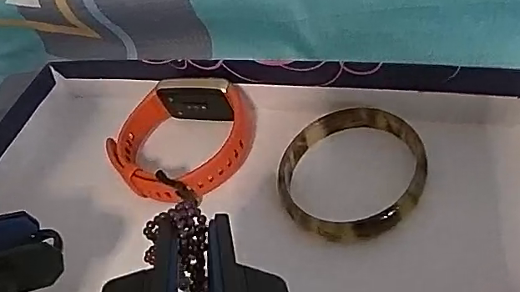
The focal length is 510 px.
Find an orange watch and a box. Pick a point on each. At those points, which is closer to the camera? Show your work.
Orange watch: pixel (184, 98), depth ≈ 25.3 cm
Box: pixel (495, 275), depth ≈ 14.6 cm
Depths: 14.6 < 25.3
Answer: box
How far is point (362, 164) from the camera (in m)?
0.202
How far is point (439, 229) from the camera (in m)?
0.168
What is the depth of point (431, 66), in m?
0.184
